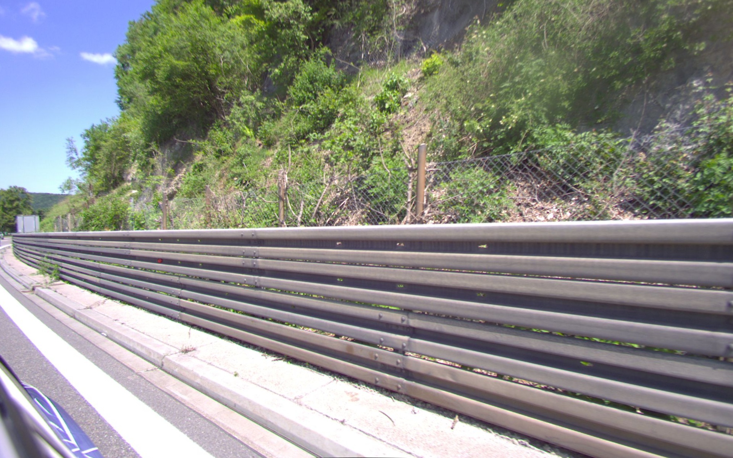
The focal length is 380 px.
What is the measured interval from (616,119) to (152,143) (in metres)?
26.5

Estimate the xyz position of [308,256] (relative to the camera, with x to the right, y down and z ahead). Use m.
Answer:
(-0.49, 0.26, 3.52)

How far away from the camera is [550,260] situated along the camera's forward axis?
2165 millimetres

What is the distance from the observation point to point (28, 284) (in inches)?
424

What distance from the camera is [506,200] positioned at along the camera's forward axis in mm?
5311

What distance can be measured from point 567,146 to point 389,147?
334 cm

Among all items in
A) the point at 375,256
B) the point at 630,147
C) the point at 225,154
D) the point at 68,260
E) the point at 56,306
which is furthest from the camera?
the point at 225,154

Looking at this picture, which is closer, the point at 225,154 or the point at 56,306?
the point at 56,306

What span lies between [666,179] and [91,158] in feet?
174

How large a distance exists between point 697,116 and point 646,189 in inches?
48.4

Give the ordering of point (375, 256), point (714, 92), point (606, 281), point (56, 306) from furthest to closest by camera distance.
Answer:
1. point (56, 306)
2. point (714, 92)
3. point (375, 256)
4. point (606, 281)

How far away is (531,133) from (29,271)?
17.6m

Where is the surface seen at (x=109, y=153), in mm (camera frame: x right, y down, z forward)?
(-28676, -8231, 43413)

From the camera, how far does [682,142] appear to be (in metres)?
5.01

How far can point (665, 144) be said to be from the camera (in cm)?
512

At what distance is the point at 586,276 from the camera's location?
2.05 meters

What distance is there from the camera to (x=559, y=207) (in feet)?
17.1

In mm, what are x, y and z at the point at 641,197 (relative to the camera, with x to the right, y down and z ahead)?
(3483, -365, 4734)

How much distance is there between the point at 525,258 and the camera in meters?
2.27

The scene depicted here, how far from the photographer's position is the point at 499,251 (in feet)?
7.73

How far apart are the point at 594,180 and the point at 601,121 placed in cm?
133

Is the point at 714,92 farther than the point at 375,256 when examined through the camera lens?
Yes

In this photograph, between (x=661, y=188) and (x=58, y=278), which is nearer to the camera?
(x=661, y=188)
